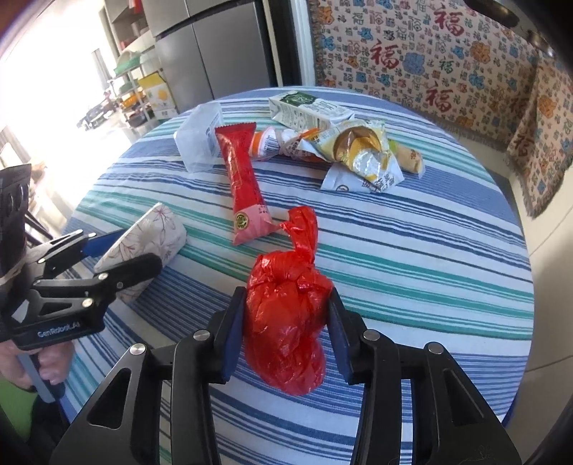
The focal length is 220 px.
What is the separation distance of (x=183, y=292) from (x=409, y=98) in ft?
3.263

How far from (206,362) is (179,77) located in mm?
1590

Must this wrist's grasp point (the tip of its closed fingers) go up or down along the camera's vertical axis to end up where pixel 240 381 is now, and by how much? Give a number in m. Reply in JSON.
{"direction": "down", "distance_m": 0.057}

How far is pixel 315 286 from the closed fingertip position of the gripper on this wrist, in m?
0.032

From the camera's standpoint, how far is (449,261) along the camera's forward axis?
0.145 meters

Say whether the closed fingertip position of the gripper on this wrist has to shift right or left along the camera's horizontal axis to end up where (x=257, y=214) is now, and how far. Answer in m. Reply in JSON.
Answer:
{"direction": "left", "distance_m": 0.021}

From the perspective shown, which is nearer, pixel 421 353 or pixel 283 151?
pixel 421 353

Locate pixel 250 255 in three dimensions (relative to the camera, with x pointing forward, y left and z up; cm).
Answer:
(17.1, 2.6, -1.5)

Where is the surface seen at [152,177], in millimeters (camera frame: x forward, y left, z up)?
(256, 179, 81)

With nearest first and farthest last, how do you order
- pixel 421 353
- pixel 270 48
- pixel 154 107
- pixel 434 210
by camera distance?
pixel 421 353, pixel 434 210, pixel 270 48, pixel 154 107

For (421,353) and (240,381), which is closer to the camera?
(421,353)

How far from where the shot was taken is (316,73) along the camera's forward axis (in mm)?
781

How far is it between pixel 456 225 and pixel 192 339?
223mm

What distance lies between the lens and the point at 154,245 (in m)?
0.141

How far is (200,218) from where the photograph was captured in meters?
0.201

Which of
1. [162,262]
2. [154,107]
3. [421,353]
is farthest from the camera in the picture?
[154,107]

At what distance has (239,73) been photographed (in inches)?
34.82

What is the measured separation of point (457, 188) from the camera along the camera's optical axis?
18.8cm

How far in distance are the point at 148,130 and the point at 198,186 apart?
2.086m

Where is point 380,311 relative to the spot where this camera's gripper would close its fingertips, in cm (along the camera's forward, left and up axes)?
(0.5, -6.5, -1.4)

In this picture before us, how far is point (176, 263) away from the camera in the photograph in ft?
0.570

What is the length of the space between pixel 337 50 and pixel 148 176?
2.894 feet

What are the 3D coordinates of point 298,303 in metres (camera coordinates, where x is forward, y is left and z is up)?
(0.096, -0.007, -0.030)

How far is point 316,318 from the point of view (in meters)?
0.097

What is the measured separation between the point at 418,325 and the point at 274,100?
0.301 m

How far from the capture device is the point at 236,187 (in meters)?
0.170

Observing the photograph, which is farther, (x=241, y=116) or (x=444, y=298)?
(x=241, y=116)
